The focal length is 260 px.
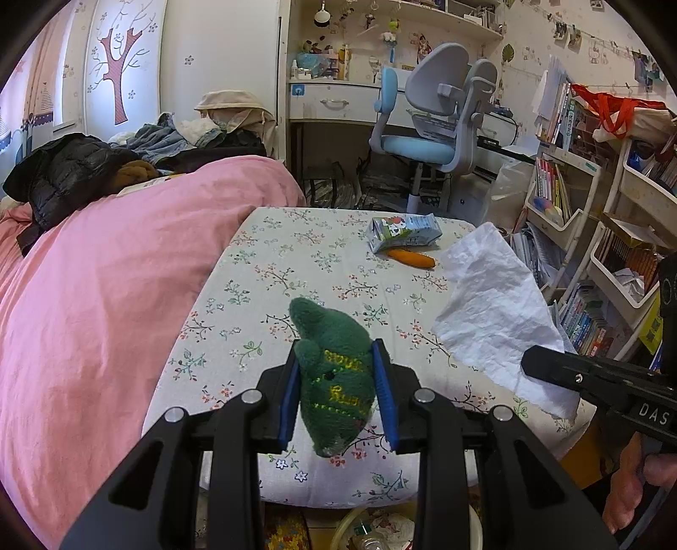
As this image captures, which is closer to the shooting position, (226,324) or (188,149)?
(226,324)

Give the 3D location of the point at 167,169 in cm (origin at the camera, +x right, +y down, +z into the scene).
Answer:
(-58.8, -39.5, 69.3)

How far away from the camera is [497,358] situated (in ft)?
0.406

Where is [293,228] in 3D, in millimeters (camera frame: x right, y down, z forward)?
(-80, -101, 456)

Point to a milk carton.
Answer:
[403,230]

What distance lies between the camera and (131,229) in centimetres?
32.7

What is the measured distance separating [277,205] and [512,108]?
4.826 feet

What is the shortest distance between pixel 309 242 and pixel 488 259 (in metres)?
0.335

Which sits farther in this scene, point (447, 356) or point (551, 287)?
point (551, 287)

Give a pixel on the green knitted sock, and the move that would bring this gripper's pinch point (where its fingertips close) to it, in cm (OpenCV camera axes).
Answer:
(334, 376), offset (-0.1, 0.0, -3.5)

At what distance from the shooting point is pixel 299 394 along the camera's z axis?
0.304ft

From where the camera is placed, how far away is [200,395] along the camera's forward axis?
0.196 m

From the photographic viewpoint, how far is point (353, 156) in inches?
62.30

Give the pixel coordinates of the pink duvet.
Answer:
(97, 288)

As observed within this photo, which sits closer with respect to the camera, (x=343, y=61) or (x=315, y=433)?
(x=315, y=433)

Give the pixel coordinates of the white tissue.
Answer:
(495,308)

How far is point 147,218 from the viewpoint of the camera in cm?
35.8

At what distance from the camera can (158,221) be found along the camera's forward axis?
0.355 metres

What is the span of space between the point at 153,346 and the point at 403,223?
379 mm

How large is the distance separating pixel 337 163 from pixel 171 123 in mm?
1093

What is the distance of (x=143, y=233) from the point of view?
0.322 meters

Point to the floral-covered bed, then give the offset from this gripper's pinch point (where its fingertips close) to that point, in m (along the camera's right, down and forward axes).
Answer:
(321,270), offset (-0.023, -0.053, 0.234)

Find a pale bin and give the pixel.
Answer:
(405,528)
